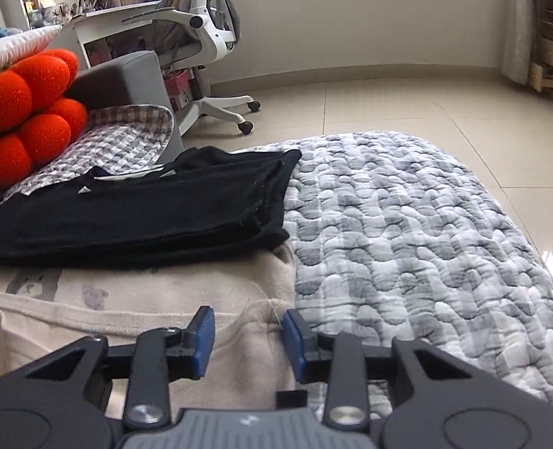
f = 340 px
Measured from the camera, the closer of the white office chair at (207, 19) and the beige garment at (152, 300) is the beige garment.
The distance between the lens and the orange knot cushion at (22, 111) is twenty-one inches.
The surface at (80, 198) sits fourteen inches from the camera.
